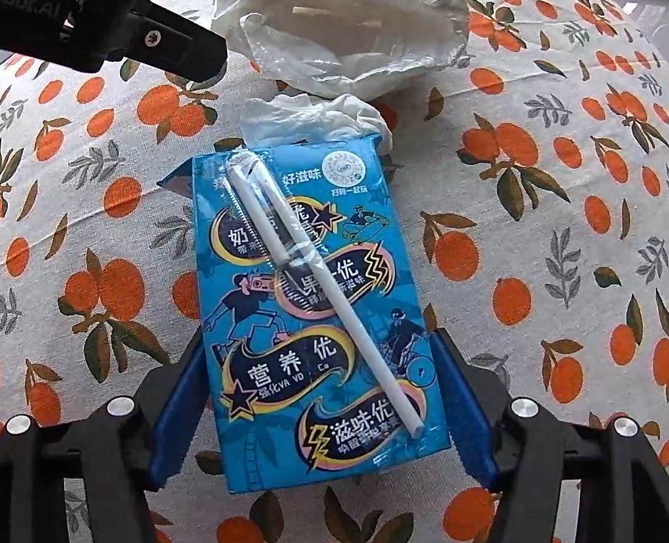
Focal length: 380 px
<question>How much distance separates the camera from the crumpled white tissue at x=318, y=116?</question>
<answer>approximately 131 millimeters</answer>
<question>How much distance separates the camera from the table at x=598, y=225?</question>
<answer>approximately 166 millimeters</answer>
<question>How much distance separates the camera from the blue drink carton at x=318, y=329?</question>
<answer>approximately 102 millimeters</answer>
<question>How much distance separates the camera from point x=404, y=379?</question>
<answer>approximately 100 millimeters</answer>
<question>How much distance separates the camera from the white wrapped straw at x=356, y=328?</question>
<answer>approximately 101 millimeters</answer>
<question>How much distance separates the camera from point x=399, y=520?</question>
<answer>approximately 135 millimeters</answer>
